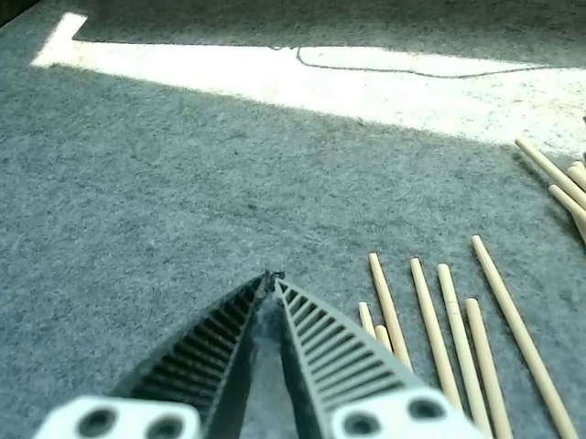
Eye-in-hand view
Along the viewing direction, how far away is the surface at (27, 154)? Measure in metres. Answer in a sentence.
Relative to the camera, the surface at (27, 154) sits at a depth of 0.297 meters.
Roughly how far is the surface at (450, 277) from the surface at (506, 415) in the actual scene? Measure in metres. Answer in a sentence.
Measured point to point, the surface at (450, 277) and the surface at (506, 415) are 0.061 meters apart.
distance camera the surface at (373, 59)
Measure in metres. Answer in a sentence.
From where the picture was taken, the surface at (373, 59) is about 0.316 meters away.
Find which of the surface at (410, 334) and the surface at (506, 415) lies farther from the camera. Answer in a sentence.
Between the surface at (506, 415) and the surface at (410, 334), the one that lies farther from the camera is the surface at (410, 334).
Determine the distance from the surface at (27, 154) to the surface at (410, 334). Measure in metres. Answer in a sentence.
The straight-line distance between the surface at (27, 154) and the surface at (410, 334) is 0.285 meters.
